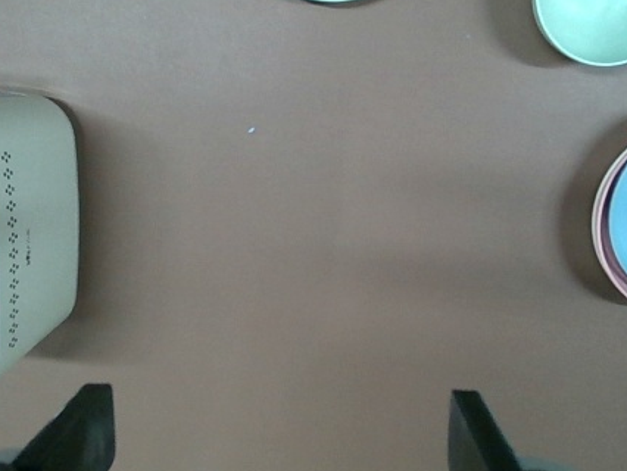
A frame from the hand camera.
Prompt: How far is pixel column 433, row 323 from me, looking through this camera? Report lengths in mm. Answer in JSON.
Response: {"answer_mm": 627}

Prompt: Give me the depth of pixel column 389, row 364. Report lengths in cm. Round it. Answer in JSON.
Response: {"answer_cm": 64}

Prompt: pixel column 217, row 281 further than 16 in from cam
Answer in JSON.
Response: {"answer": true}

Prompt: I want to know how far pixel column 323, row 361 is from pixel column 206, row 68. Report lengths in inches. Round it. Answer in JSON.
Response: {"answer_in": 13}

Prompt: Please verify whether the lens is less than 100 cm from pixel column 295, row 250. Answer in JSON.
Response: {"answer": true}

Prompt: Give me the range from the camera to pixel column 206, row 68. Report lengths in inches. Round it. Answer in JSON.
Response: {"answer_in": 22}

